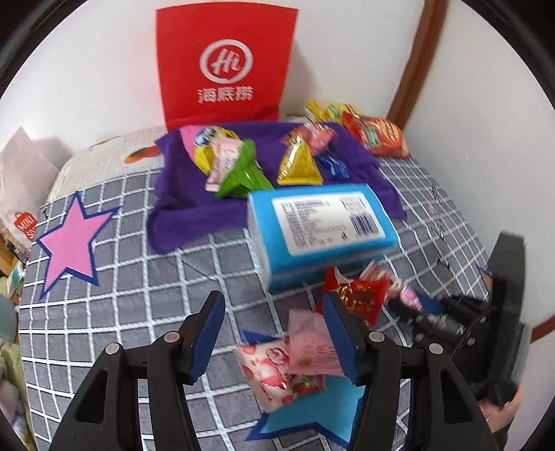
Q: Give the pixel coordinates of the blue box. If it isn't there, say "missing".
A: (319, 229)
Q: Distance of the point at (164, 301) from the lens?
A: 19.3 centimeters.
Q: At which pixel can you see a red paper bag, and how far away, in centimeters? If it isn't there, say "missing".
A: (225, 66), 25.4 centimeters
